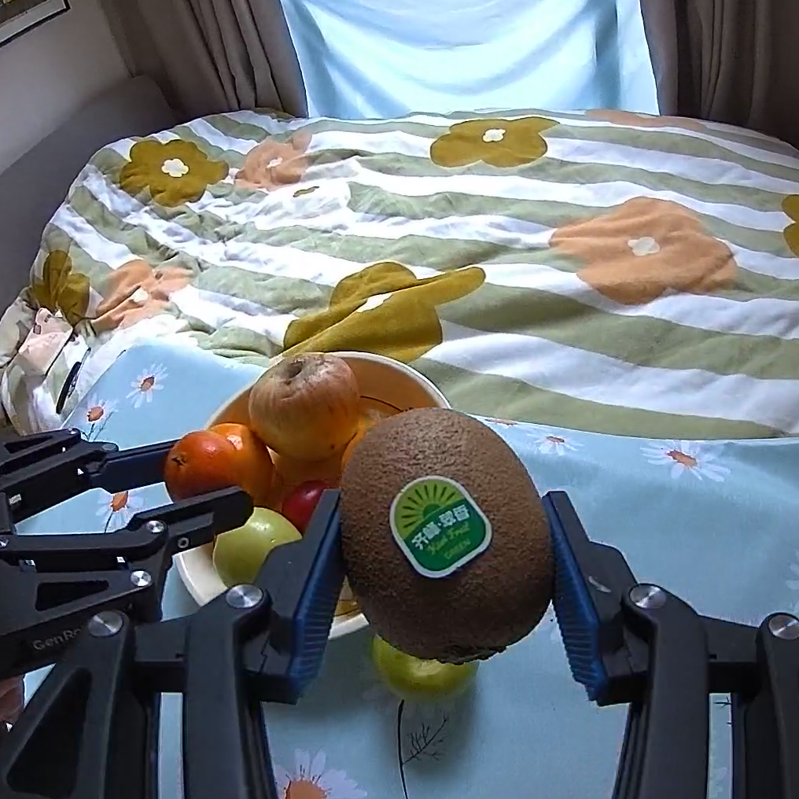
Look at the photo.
The breadth of the kiwi at pixel (448, 535) is about 0.045m.
Comparing the kiwi at pixel (448, 535) and the bowl at pixel (196, 574), the smaller distance from the camera belongs to the kiwi.
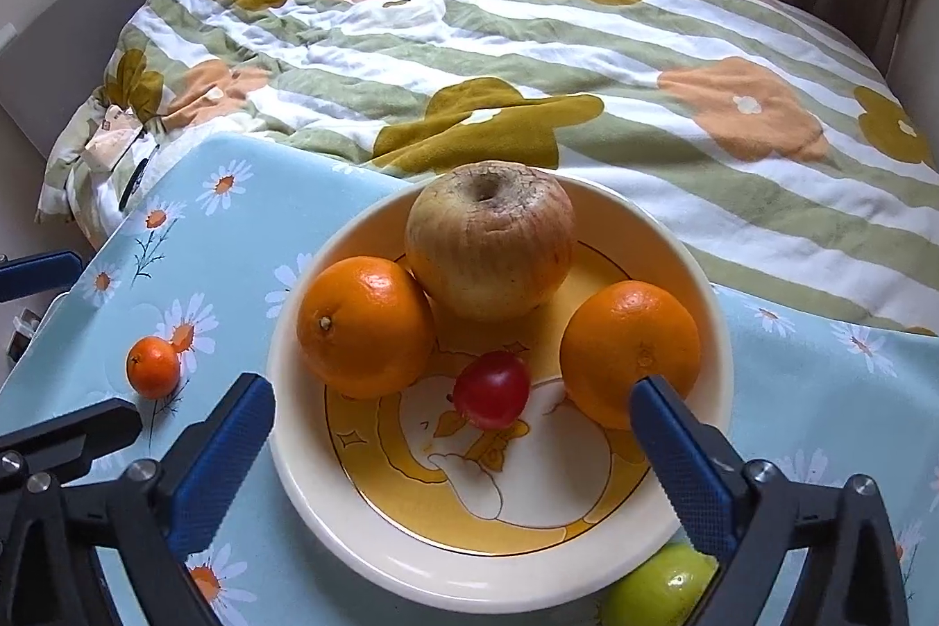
The breadth of the large apple at pixel (488, 241) is about 0.068m.
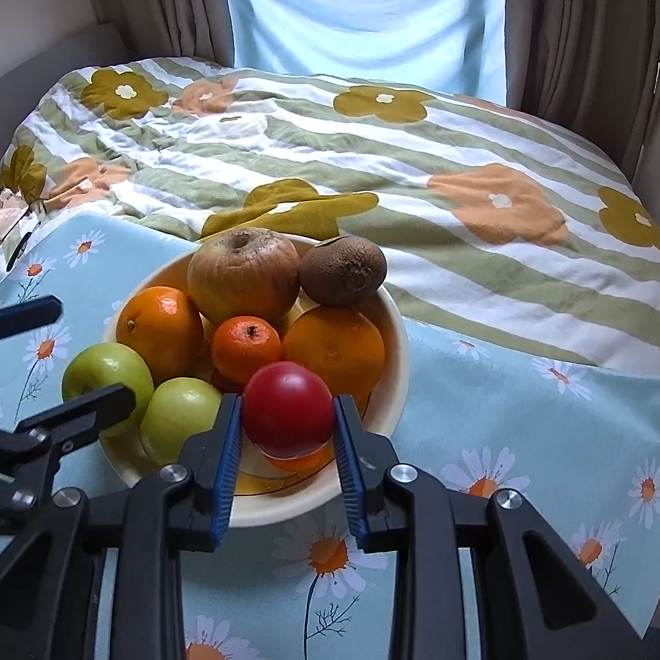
The breadth of the red apple at pixel (288, 408) is about 0.029m.
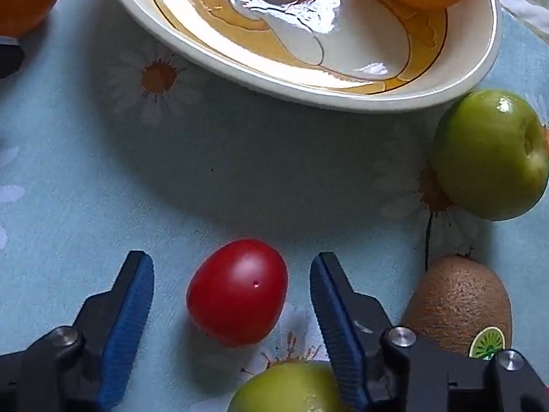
The breadth of the red tomato at pixel (238, 292) is about 0.029m.
